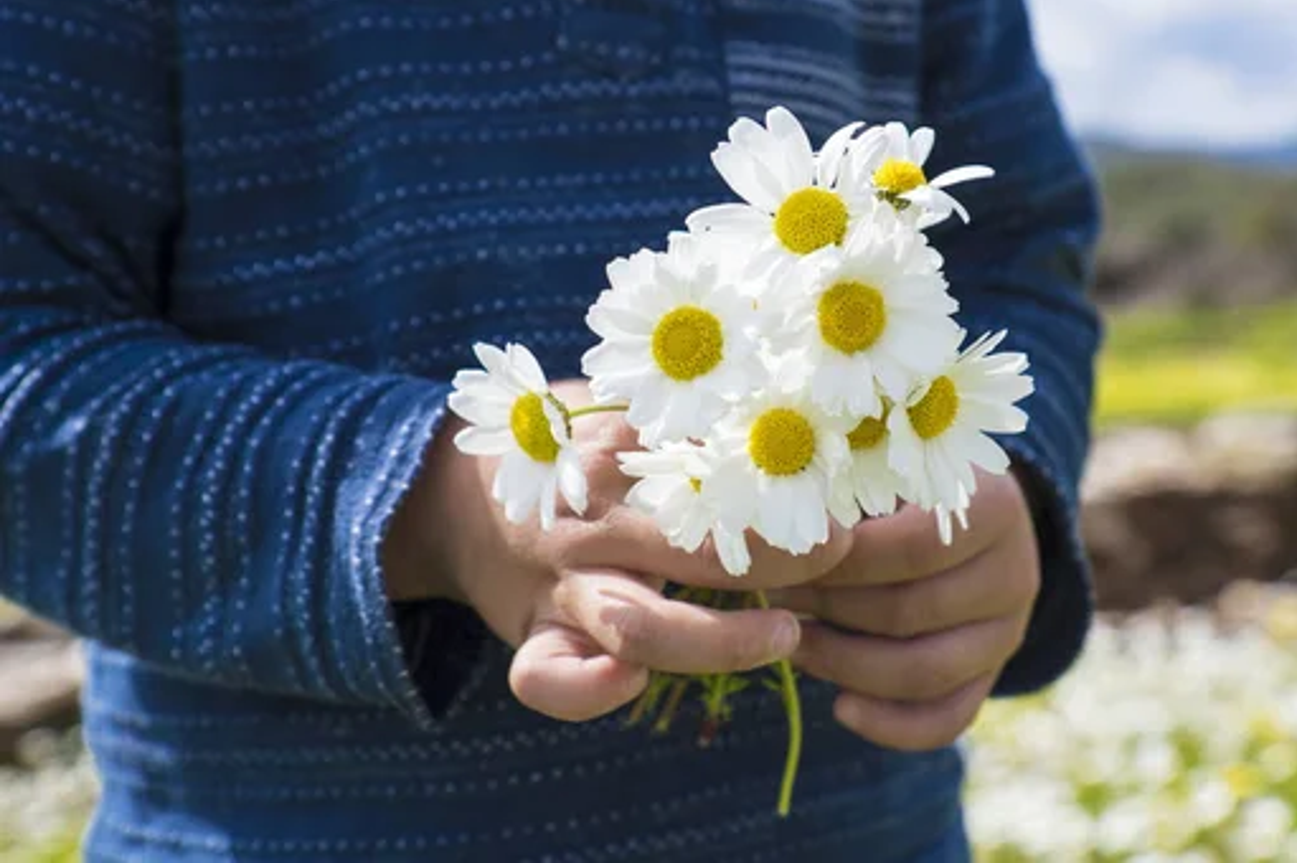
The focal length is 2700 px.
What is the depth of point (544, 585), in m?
0.817
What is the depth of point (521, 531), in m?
0.815
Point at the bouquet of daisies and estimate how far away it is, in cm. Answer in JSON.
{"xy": [775, 359], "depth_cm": 72.5}
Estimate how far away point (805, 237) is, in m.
0.730
